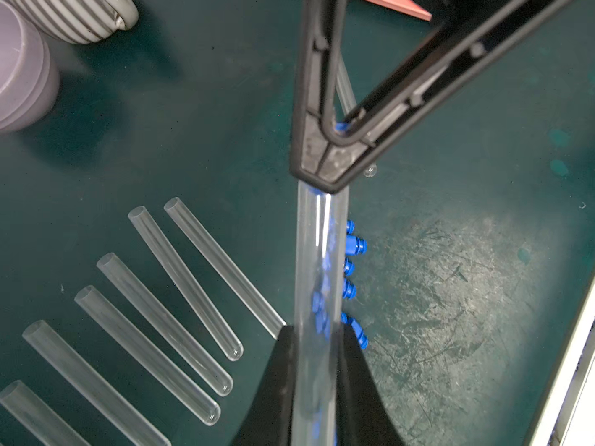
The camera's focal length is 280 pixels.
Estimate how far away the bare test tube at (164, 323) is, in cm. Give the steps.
True size: about 15.3 cm
Edges: (102, 257), (229, 391)
Size in pixels = sqrt((229 - 102)^2 + (391 - 257)^2) = 185 px
Distance from the camera = focal length * true size / size in pixels = 280 * 15.3 / 185 = 23.2 cm
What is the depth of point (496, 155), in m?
0.260
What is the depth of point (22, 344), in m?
0.232
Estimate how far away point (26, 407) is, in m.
0.222
